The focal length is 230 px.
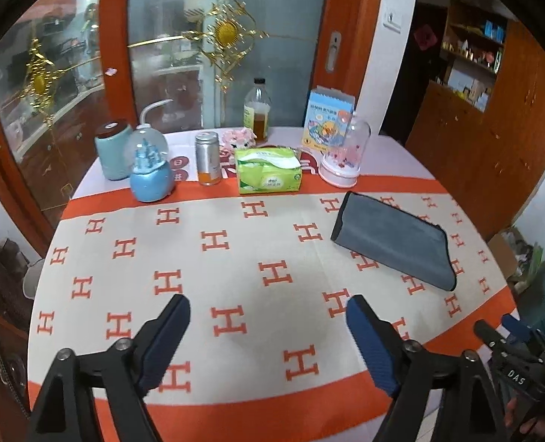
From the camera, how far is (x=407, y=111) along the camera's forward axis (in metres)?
2.297

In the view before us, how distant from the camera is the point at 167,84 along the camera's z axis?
598mm

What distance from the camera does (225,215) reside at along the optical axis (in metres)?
0.442

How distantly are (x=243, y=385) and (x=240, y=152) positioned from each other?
1.439 ft

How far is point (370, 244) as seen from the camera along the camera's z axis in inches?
15.77

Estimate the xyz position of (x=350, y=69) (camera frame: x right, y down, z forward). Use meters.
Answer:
(0.275, -0.539, 0.656)

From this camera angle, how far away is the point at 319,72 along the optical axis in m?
0.669

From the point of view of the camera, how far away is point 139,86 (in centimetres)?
56.4

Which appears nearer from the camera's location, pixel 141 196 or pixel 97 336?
pixel 97 336

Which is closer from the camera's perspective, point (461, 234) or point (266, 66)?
point (461, 234)

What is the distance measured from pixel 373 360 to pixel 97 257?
450mm

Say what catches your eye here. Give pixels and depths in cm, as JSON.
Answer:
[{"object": "green tissue pack", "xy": [269, 170], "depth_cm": 46.2}, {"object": "oil bottle", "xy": [256, 110], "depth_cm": 57.7}, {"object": "blue carton", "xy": [329, 118], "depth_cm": 59.2}, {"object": "blue snow globe", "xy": [151, 170], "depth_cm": 40.5}, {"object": "metal can", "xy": [208, 157], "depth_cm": 46.0}]

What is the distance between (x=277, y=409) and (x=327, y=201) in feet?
1.369

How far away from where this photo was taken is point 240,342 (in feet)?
0.929

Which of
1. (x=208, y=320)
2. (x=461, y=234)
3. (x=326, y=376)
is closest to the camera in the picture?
(x=326, y=376)

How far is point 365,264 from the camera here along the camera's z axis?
39.9cm

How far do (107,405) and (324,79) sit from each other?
99.7cm

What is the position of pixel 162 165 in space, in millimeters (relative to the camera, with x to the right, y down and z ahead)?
(-221, -116, 421)
